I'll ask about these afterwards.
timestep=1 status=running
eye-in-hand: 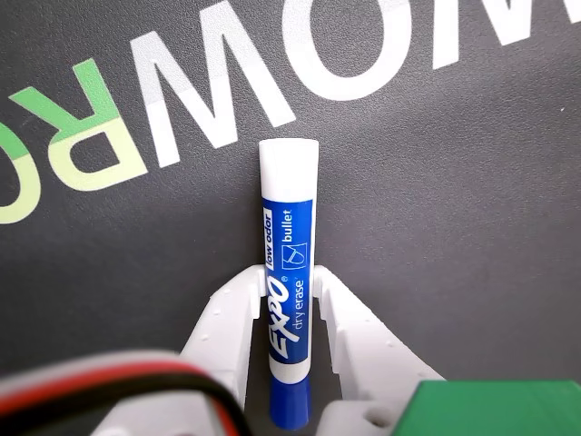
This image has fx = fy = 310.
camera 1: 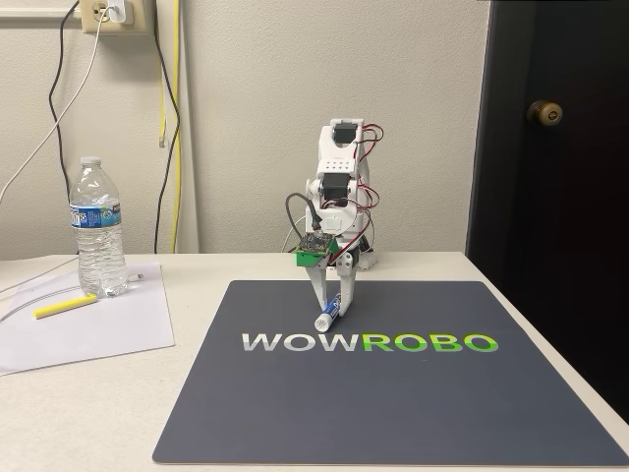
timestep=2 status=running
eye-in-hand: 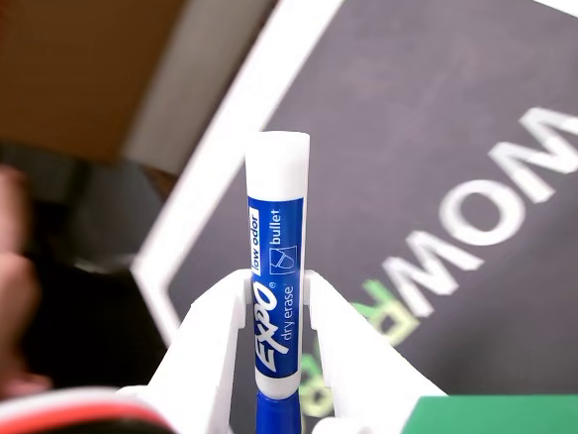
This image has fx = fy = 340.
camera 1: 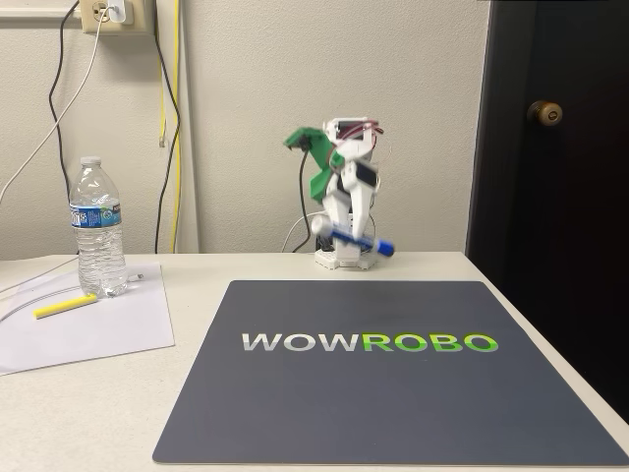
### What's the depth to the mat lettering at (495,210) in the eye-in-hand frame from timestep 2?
207 millimeters

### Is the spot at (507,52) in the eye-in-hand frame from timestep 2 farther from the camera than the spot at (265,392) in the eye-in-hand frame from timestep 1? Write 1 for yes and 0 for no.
1

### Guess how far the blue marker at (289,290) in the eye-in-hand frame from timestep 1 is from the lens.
111 millimeters

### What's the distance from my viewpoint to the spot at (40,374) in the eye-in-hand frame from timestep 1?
149 millimeters

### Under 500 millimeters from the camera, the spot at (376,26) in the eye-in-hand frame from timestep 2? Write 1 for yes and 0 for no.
1

